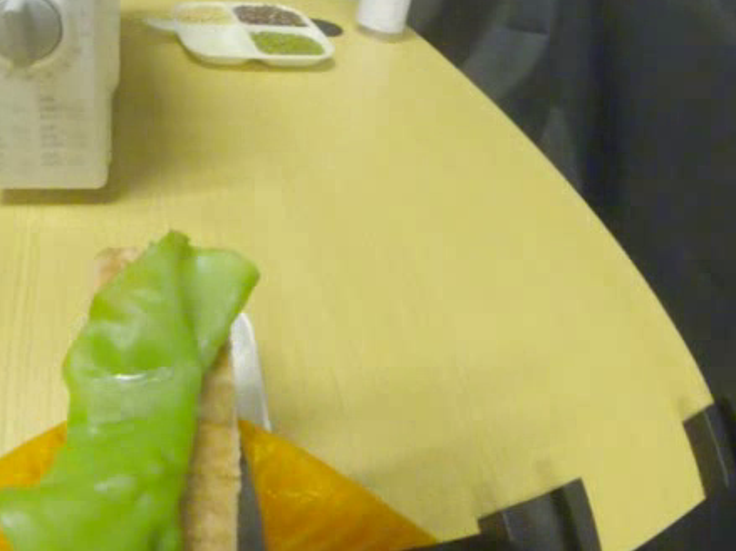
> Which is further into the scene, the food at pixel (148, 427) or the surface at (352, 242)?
The surface at (352, 242).
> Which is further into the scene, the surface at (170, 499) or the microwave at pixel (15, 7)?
The microwave at pixel (15, 7).
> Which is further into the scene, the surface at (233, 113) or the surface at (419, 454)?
The surface at (233, 113).
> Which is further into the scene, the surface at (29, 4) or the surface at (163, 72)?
The surface at (163, 72).
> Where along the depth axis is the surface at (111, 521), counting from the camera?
3.0 inches.
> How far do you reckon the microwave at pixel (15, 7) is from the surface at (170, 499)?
9.7 inches.
